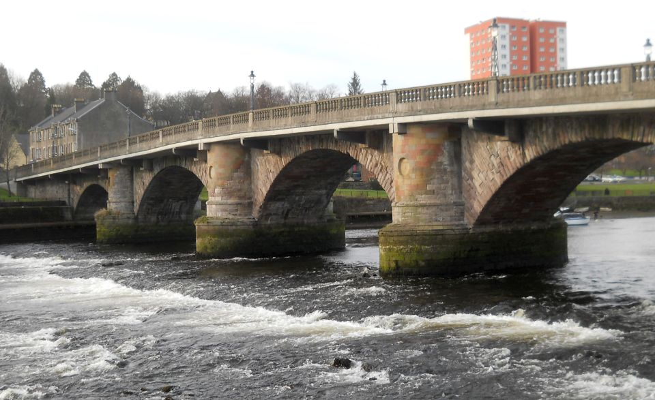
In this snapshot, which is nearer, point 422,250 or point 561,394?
point 561,394

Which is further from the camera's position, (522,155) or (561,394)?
(522,155)

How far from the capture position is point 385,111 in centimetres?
2831

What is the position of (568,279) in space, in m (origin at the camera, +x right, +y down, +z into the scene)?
(7.81, 2.56, 26.27)

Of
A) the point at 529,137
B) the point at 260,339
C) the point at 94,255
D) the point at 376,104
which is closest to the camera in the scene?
the point at 260,339

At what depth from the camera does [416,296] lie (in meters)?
23.2

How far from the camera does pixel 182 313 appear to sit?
76.8ft

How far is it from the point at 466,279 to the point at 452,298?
3238 millimetres

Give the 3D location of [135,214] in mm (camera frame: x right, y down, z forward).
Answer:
(-12631, 987, 53375)

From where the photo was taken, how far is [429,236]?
26.7 meters

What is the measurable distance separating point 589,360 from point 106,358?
10.1m

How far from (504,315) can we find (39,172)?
6102 centimetres

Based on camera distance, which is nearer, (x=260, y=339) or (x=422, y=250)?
(x=260, y=339)

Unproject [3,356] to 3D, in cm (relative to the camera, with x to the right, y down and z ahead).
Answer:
(-736, 356, 1841)

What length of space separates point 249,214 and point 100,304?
13922mm

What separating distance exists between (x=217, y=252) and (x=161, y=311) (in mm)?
14121

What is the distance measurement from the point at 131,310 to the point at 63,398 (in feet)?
31.7

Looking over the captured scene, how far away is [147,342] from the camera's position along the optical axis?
19.4 m

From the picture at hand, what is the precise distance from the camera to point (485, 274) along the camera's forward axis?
26.7 meters

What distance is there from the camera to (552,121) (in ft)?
76.4

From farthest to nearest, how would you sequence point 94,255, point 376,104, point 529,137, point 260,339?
point 94,255 → point 376,104 → point 529,137 → point 260,339

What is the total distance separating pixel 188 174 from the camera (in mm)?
51500

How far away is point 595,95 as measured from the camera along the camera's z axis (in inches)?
806
